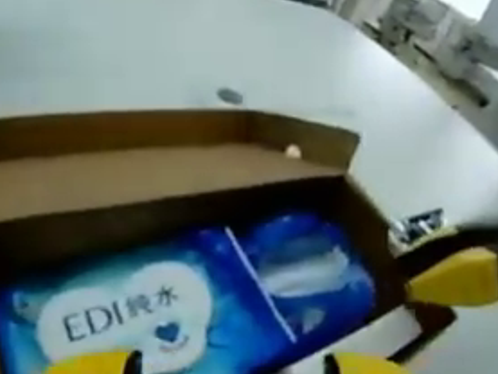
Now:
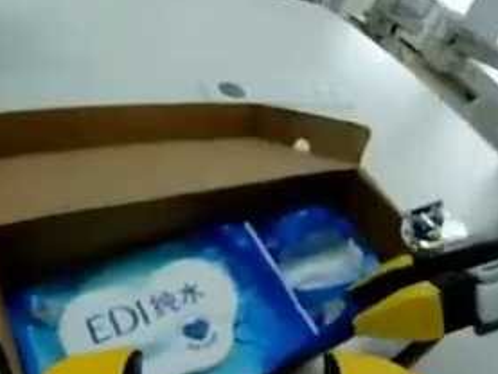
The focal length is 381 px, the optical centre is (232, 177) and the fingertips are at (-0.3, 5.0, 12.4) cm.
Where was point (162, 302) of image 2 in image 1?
[137, 303]
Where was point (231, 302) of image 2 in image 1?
[206, 307]
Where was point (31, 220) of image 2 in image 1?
[15, 221]
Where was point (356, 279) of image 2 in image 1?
[339, 287]
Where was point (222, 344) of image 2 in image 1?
[193, 347]
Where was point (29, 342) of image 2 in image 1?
[9, 340]
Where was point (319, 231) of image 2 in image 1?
[302, 237]
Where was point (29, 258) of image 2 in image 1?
[12, 257]
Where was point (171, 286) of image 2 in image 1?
[148, 289]
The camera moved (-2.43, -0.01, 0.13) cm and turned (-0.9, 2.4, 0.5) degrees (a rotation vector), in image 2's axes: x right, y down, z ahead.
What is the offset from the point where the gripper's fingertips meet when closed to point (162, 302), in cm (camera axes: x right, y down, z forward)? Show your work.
Match in image 1: (137, 303)
Lens distortion: small
Corrected for the turn = (137, 303) rotated by (0.9, -2.4, -0.5) degrees = (121, 299)
Parallax in x = 121 - 162 = -41 px
Pixels from centre = 121 - 232 = -111 px
Depth = (focal length * move right - pixels from centre * move ahead) / parallax = (381 * (-2.43) - (-111) * 0.13) / (-41) = (-925.83 - (-14.43)) / (-41) = -911.4 / (-41) = 22.2 cm
Right of the camera: about -4.3 cm
Down from the camera: about 7.6 cm
From the fingertips = (right, down, depth) - fingertips = (-4.3, 7.6, 22.2) - (-0.3, 5.0, 12.4) = (-4.0, 2.6, 9.8) cm
Between the fingers? no
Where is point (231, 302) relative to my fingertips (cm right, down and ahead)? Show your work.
Match in image 1: (206, 307)
Lens distortion: small
Corrected for the turn = (206, 307) rotated by (0.9, -2.4, -0.5) degrees = (191, 301)
Parallax in x = 191 - 231 = -40 px
Pixels from centre = 191 - 232 = -41 px
Depth = (focal length * move right - pixels from centre * move ahead) / parallax = (381 * (-2.43) - (-41) * 0.13) / (-40) = (-925.83 - (-5.33)) / (-40) = -920.5 / (-40) = 23.0 cm
Right of the camera: about -0.1 cm
Down from the camera: about 7.8 cm
From the fingertips = (right, down, depth) - fingertips = (-0.1, 7.8, 23.0) - (-0.3, 5.0, 12.4) = (0.2, 2.8, 10.6) cm
Between the fingers? no
